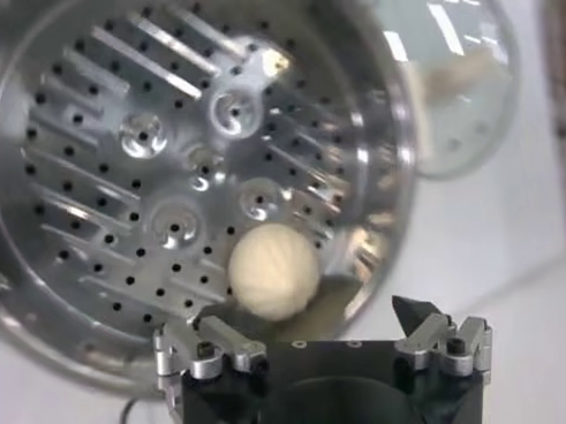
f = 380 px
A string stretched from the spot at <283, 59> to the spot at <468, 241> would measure 16.9 inches.
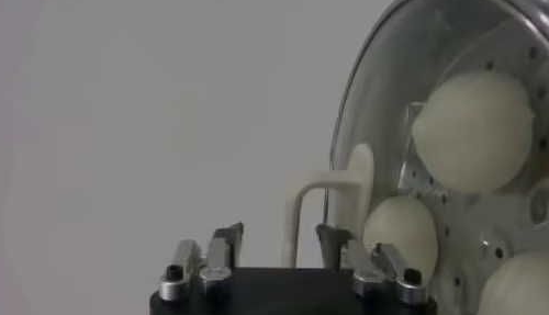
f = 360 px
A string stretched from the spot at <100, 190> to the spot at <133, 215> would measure 2.2 inches.
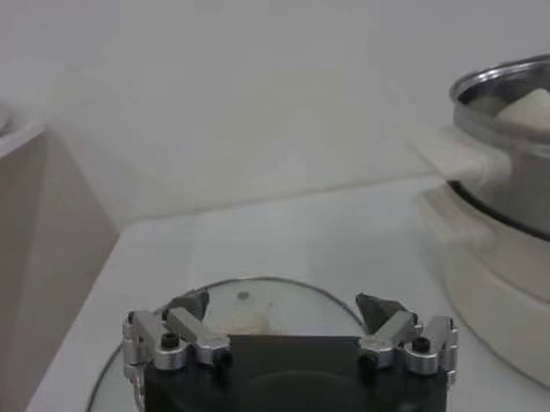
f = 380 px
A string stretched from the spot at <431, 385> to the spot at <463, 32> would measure 22.5 inches.
